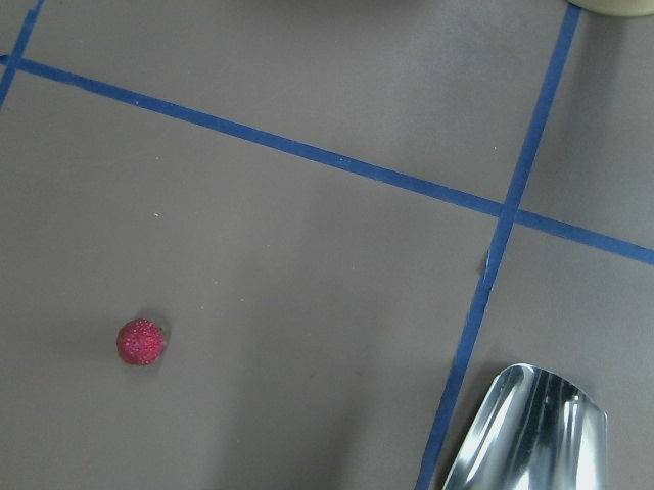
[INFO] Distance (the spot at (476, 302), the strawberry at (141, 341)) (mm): 229
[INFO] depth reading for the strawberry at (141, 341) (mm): 317
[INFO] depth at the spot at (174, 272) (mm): 347
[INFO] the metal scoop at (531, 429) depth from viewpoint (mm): 303
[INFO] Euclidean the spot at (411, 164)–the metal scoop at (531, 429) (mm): 193
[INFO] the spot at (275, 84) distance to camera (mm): 353
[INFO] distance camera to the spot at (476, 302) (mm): 324
